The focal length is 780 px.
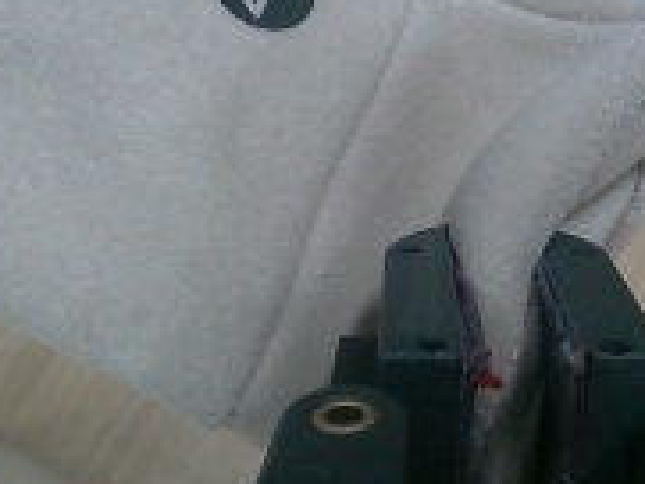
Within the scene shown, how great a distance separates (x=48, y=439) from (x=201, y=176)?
0.251m

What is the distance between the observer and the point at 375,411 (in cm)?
7.3

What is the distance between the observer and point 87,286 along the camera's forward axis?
0.419ft

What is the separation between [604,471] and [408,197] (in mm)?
70

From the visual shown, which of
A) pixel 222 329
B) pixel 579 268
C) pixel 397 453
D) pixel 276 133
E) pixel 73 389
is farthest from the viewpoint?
pixel 73 389

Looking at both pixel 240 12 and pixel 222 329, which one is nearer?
pixel 222 329

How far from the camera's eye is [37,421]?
355mm

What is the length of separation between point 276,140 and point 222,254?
26 mm

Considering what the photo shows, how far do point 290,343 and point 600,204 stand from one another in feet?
0.184

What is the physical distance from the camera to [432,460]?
78mm

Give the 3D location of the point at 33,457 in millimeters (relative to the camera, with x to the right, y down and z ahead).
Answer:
(-122, 93, 346)

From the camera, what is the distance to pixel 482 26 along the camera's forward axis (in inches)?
6.24

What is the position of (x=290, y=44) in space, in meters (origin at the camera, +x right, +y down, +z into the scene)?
(-0.006, -0.039, 0.158)

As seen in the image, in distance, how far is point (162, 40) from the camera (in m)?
0.154

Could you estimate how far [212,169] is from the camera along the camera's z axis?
139 millimetres

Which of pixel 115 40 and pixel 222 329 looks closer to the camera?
pixel 222 329

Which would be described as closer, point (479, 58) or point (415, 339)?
point (415, 339)

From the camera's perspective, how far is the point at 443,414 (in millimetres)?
77

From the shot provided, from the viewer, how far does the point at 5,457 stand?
0.337 metres

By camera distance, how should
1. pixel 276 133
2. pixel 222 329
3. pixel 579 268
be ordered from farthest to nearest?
pixel 276 133
pixel 222 329
pixel 579 268

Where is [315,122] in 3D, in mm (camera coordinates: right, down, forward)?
(-1, -22, 146)

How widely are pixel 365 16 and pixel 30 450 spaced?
267mm

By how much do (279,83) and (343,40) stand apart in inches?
0.70
